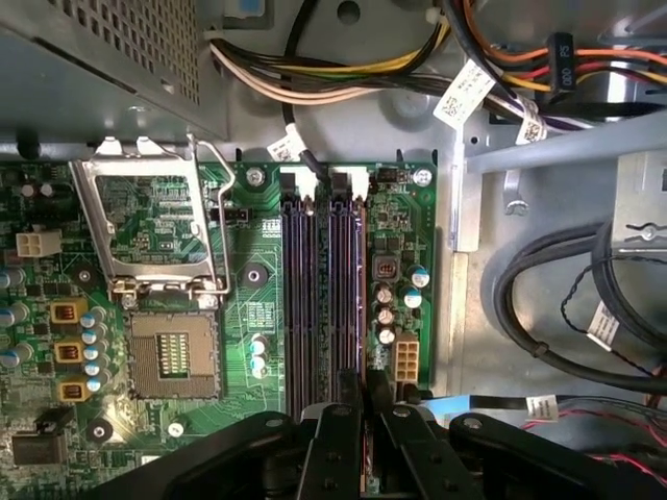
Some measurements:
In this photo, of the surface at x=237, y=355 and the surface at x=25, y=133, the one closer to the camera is the surface at x=25, y=133.
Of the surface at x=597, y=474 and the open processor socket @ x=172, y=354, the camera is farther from the open processor socket @ x=172, y=354.
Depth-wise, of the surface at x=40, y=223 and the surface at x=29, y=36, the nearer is the surface at x=29, y=36.
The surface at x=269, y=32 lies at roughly 17.7 centimeters from the camera.
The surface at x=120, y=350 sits 18.6 centimeters from the camera.
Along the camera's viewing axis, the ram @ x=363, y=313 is 17.4 centimeters out.
